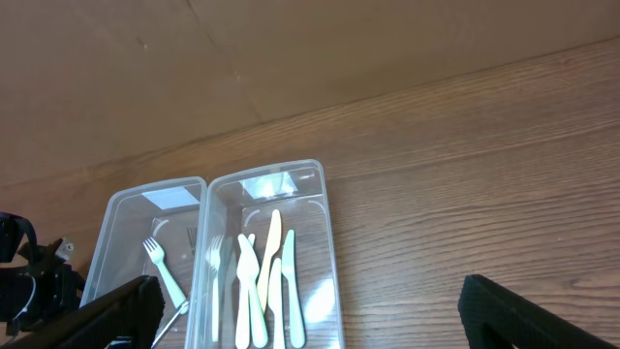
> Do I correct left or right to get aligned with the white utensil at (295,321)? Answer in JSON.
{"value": "left"}
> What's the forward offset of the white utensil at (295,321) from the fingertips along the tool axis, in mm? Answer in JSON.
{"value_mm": 250}
